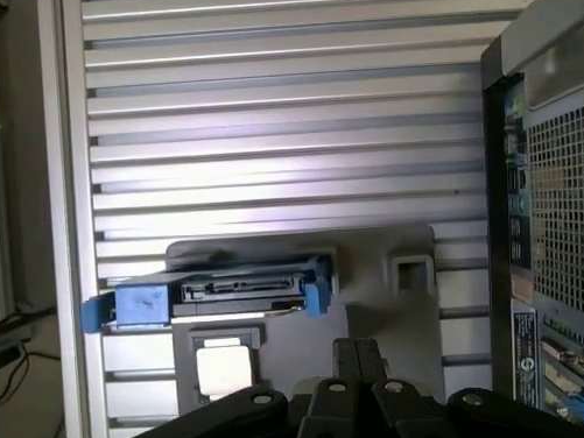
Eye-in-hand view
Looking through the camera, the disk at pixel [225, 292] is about two hundred twenty-four millimetres away.
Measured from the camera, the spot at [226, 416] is ninety-six millimetres away.
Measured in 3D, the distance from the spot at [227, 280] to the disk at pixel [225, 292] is nine millimetres.
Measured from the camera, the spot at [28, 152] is one thousand two hundred seventy-three millimetres away.
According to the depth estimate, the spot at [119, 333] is three hundred ninety-six millimetres from the camera.
